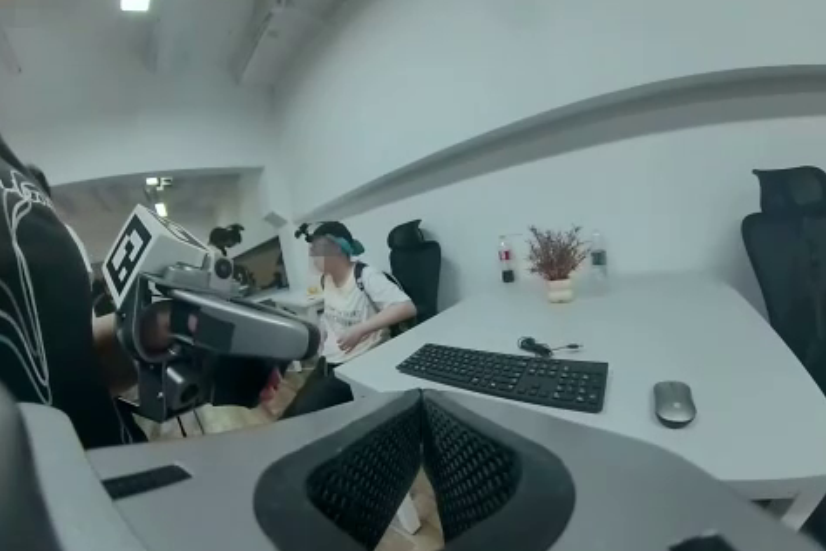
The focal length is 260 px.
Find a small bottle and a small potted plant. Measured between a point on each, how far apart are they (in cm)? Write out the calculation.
Small bottle: pixel (504, 246), depth ≈ 127.0 cm
Small potted plant: pixel (558, 253), depth ≈ 82.3 cm
Difference across the image ≈ 8.0 cm
Depth difference = 127.0 − 82.3 = 44.7 cm
Straight-line distance = √(difference across the image² + depth difference²) = √(8.0² + 44.7²) = 45.4 cm
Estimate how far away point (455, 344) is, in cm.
70.3
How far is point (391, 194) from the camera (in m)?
1.746
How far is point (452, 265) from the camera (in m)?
1.548
